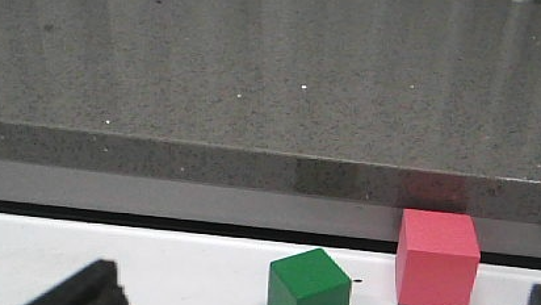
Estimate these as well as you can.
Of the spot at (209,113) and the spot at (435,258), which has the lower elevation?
It's the spot at (435,258).
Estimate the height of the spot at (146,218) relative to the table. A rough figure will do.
It's 0 centimeters up.
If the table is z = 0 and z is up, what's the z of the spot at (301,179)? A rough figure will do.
Its height is 7 centimeters.
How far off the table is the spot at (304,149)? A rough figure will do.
Its height is 9 centimeters.
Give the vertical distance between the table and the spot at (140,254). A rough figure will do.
It's 0 centimeters up.
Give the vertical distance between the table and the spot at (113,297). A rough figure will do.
Its height is 30 centimeters.
